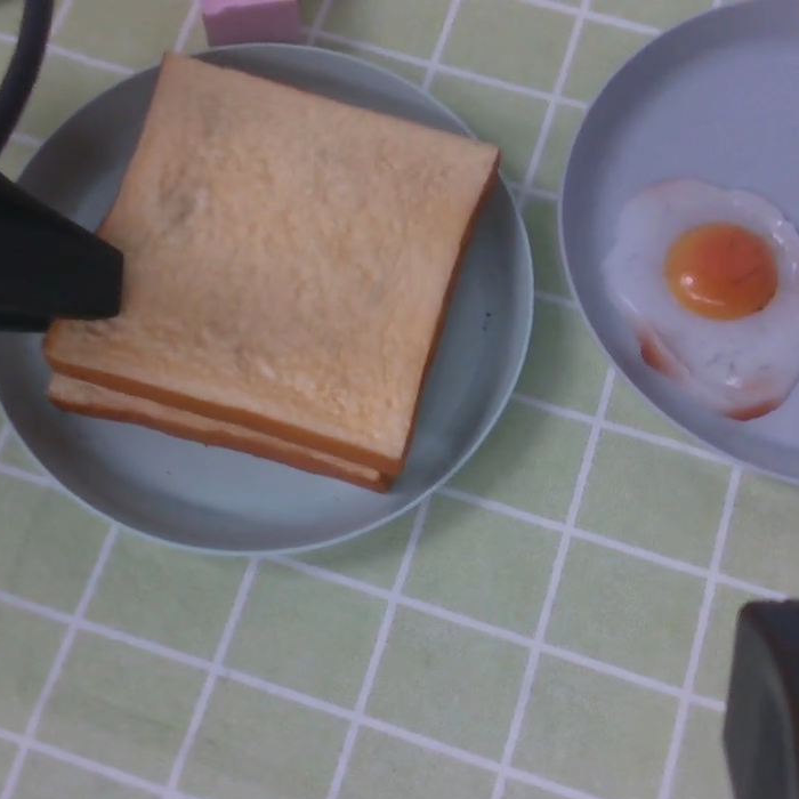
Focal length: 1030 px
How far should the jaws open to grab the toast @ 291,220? Approximately 11.1 cm.
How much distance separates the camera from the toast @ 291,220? Approximately 33.1 cm.
